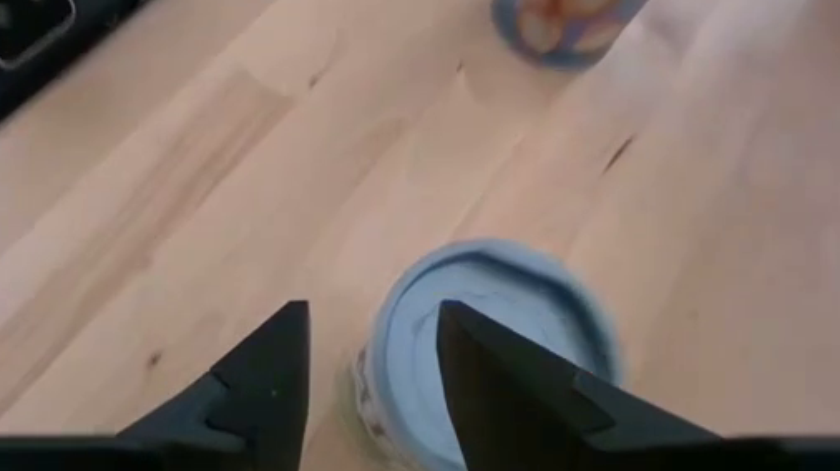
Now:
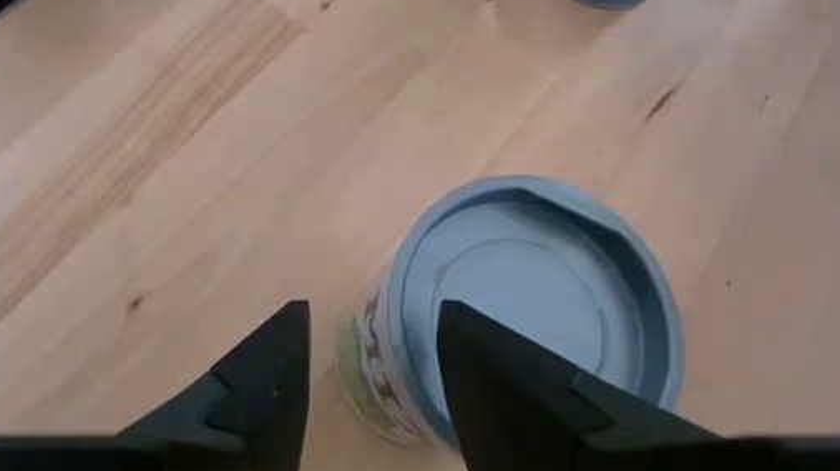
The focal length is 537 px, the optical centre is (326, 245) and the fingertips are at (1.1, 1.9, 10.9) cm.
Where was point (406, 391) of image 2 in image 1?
[395, 430]
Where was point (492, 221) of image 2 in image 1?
[462, 278]
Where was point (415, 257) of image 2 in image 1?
[396, 311]
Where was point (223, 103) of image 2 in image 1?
[224, 175]
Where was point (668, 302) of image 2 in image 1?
[614, 349]
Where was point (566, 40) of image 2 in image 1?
[529, 102]
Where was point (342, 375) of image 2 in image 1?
[343, 417]
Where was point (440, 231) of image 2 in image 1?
[417, 288]
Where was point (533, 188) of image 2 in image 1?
[493, 256]
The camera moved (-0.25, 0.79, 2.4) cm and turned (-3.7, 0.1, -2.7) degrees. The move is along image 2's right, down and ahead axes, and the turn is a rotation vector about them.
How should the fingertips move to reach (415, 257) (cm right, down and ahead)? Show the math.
Match in image 1: (396, 311)
Lens distortion: small
With the camera's turn undone = (396, 311) rotated by (3.7, -0.1, 2.7) degrees = (392, 279)
Disparity in x = 392 − 415 = -23 px
Pixels from centre = 392 − 326 = 66 px
Depth = (focal length × move right − pixels from centre × move ahead) ÷ disparity = (537 × (-0.25) − 66 × 2.4) ÷ (-23) = (-134.25 − 158.4) ÷ (-23) = -292.65 ÷ (-23) = 12.7 cm
Right of the camera = (x − centre x) × depth ÷ focal length = (415 − 326) × 12.7 ÷ 537 = 2.1 cm
Down from the camera = (y − centre y) × depth ÷ focal length = (257 − 245) × 12.7 ÷ 537 = 0.3 cm
Offset = (right, down, depth) − fingertips = (2.1, 0.3, 12.7) − (1.1, 1.9, 10.9) = (1.0, -1.6, 1.8) cm
Between the fingers? no
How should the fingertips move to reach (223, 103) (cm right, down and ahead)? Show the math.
Match in image 1: (224, 175)
Lens distortion: small
With the camera's turn undone = (224, 175) rotated by (3.7, -0.1, 2.7) degrees = (226, 135)
Disparity in y = 135 − 103 = 32 px
Pixels from centre = 135 − 245 = -110 px
Depth = (focal length × move down − pixels from centre × move ahead) ÷ disparity = (537 × 0.79 − (-110) × 2.4) ÷ 32 = (424.23 − (-264)) ÷ 32 = 688.23 ÷ 32 = 21.5 cm
Right of the camera = (x − centre x) × depth ÷ focal length = (223 − 326) × 21.5 ÷ 537 = -4.1 cm
Down from the camera = (y − centre y) × depth ÷ focal length = (103 − 245) × 21.5 ÷ 537 = -5.7 cm
Offset = (right, down, depth) − fingertips = (-4.1, -5.7, 21.5) − (1.1, 1.9, 10.9) = (-5.2, -7.6, 10.6) cm
Between the fingers? no
